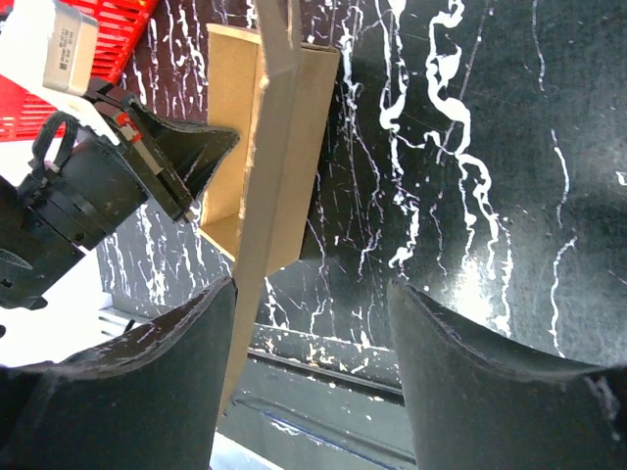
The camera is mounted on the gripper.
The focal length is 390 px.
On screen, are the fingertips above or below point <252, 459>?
The fingertips appear above point <252, 459> in the 2D image.

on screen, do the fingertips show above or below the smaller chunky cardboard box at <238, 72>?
In the picture, the fingertips are below the smaller chunky cardboard box at <238, 72>.

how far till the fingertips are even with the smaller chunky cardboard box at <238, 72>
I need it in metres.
0.227 m along the approach axis.

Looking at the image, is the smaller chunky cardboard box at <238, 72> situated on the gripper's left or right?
Left, that's it.

